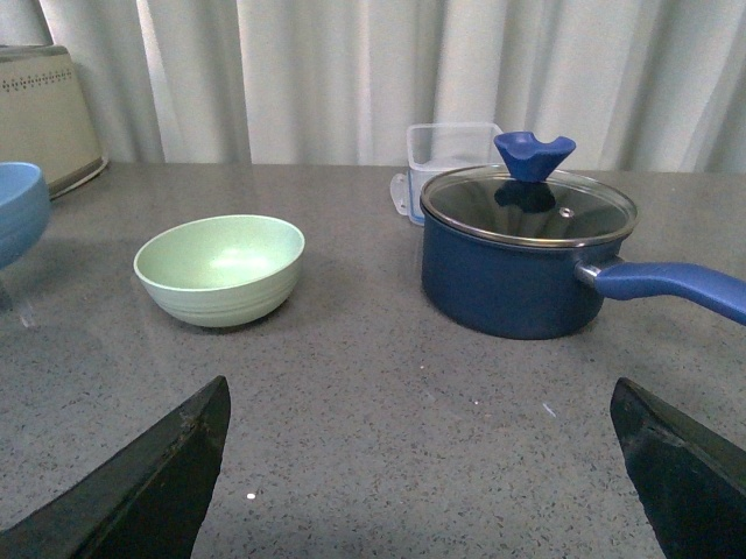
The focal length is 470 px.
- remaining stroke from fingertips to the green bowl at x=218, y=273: 29 cm
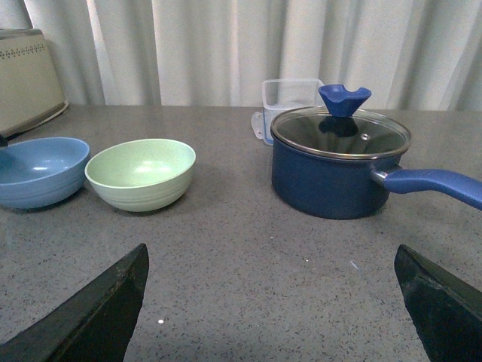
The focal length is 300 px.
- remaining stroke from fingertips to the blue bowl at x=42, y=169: 31 cm
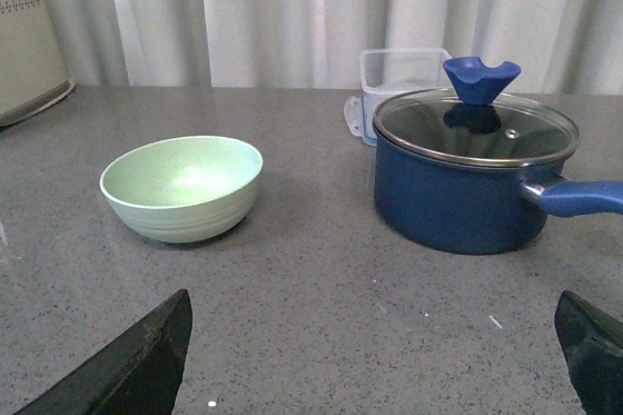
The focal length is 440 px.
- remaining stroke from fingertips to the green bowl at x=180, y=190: 29 cm
